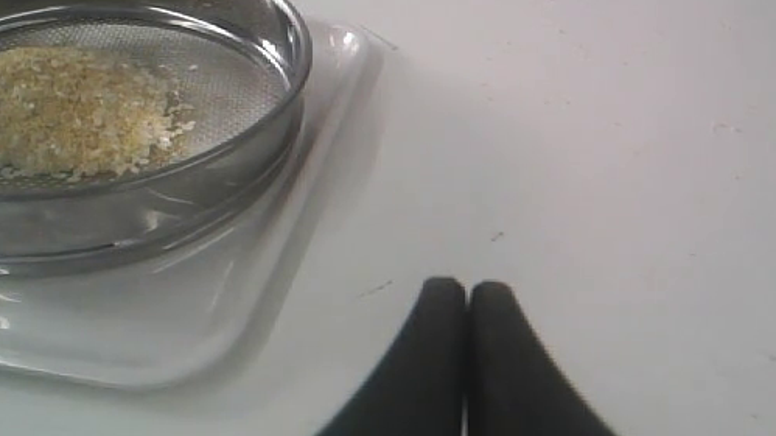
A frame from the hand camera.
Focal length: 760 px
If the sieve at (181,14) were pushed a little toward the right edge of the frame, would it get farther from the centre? no
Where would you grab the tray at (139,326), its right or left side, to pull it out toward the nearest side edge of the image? left
